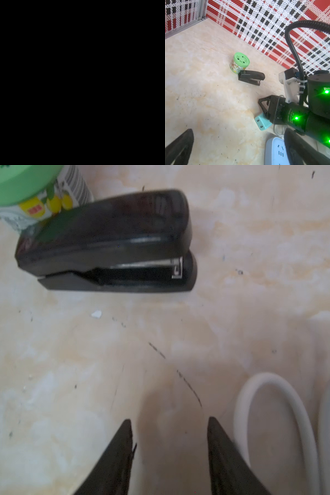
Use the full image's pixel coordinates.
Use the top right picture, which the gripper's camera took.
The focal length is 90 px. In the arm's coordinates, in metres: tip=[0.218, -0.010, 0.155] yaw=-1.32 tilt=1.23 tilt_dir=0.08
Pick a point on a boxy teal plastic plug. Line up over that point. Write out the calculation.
Boxy teal plastic plug: at (262, 122)
Going straight down, the gripper lands at: (207, 154)
Error right in the image ≈ 0.144 m
Error up in the image ≈ 0.077 m
Image right, in the arm's axes = (cos(yaw), sin(yaw)) = (cos(-1.32), sin(-1.32)) = (0.248, -0.969)
Image up, in the arm's axes = (-sin(yaw), cos(yaw)) = (0.969, 0.248)
Move = error right * image right + error up * image up = 0.144 * (0.248, -0.969) + 0.077 * (0.969, 0.248) = (0.110, -0.120) m
Goal = tip + move = (0.218, -0.010) + (0.110, -0.120) = (0.328, -0.130) m
Distance to move = sqrt(0.110^2 + (-0.120)^2) = 0.163 m
Already lined up (within 0.02 m)? 0.163 >= 0.02, so no
